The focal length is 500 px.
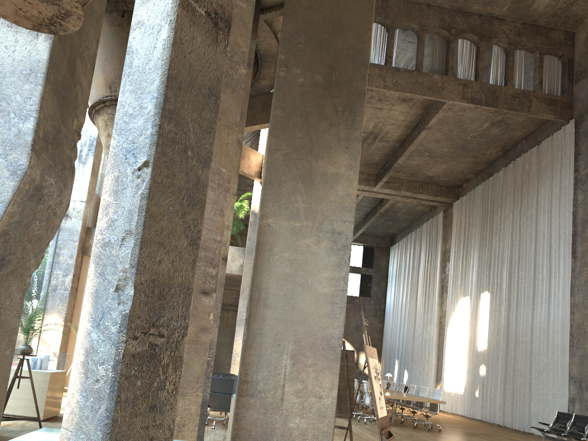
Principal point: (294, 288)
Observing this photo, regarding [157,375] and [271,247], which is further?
[271,247]

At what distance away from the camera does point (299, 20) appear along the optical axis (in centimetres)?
606

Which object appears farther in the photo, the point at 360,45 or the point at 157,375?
the point at 360,45

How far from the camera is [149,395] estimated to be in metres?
1.94

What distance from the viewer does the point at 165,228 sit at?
2006mm

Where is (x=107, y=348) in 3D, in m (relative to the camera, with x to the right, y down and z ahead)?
(-0.70, 0.22, 1.89)

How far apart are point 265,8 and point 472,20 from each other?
30.3 ft

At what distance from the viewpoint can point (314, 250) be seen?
5.71m

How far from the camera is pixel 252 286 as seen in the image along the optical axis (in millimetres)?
5568

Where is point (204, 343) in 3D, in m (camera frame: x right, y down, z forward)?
(-0.86, 0.53, 4.84)

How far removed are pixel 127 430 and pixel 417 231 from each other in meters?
24.8

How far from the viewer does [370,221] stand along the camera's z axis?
25.8m

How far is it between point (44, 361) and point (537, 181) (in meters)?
31.8

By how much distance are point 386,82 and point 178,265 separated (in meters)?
13.2

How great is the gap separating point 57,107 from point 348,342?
25.1 meters

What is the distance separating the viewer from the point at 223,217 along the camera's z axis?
16.5 ft

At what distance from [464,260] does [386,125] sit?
20.5 feet

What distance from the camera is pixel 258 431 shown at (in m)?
5.36

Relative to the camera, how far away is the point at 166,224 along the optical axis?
6.60 feet

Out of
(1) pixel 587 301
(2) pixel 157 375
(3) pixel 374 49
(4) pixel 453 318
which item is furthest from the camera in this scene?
(4) pixel 453 318

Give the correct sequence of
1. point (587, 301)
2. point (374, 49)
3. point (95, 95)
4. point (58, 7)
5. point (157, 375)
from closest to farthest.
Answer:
point (157, 375), point (58, 7), point (95, 95), point (587, 301), point (374, 49)

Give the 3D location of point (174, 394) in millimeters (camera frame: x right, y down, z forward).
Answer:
(-483, 425, 2036)

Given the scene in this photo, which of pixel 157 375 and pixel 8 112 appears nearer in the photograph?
pixel 157 375
